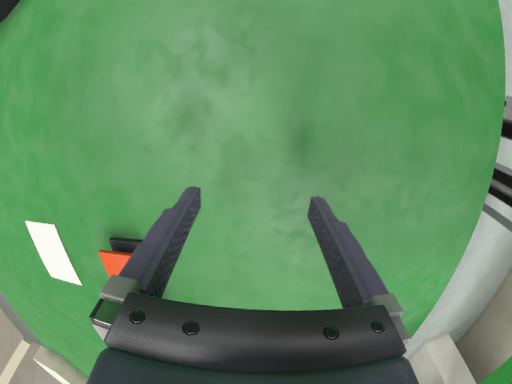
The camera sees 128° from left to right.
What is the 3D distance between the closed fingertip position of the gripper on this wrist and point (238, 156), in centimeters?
6.0

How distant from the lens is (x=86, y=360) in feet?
1.48

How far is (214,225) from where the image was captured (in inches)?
9.38

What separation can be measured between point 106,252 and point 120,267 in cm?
2.4

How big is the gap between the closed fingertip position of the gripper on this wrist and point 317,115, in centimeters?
9.9

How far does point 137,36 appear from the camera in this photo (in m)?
0.16

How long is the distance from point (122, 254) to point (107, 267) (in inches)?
1.50

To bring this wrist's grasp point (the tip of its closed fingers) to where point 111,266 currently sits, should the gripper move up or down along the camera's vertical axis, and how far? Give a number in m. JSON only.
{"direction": "down", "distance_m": 0.080}

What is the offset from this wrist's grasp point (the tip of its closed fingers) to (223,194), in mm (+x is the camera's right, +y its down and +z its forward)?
(-32, -5, 56)

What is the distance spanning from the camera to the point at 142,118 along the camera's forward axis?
19.3 centimetres

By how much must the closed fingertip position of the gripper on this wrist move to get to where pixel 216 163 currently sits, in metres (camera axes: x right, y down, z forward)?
(-0.037, -0.034, 0.044)

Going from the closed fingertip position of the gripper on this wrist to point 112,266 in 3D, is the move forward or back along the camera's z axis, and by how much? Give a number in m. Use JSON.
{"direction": "forward", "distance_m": 0.055}

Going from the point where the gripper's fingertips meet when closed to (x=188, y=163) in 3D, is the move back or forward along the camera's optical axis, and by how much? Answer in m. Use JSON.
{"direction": "forward", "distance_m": 0.044}

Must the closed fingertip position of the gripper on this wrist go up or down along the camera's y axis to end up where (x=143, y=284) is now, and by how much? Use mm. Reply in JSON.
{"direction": "down", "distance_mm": 27}

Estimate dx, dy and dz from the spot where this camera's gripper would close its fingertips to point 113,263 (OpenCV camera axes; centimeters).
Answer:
(-16.4, 7.5, 5.3)

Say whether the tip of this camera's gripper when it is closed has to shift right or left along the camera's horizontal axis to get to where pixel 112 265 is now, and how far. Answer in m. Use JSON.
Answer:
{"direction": "left", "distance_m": 0.167}

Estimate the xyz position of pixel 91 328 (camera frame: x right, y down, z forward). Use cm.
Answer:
(-36.0, 29.9, 34.8)

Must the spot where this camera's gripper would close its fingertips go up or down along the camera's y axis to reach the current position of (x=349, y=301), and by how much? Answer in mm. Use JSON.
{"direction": "down", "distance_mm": 39}

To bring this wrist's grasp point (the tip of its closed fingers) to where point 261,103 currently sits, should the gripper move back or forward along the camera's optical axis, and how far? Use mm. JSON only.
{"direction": "forward", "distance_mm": 23}

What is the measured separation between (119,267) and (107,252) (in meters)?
0.02
